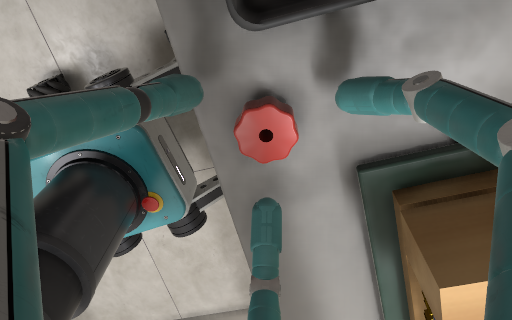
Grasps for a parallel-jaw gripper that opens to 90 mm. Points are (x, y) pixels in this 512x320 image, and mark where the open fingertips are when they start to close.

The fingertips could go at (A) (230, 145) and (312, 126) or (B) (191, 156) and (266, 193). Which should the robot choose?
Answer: A

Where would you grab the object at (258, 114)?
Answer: [[213, 120], [320, 124]]

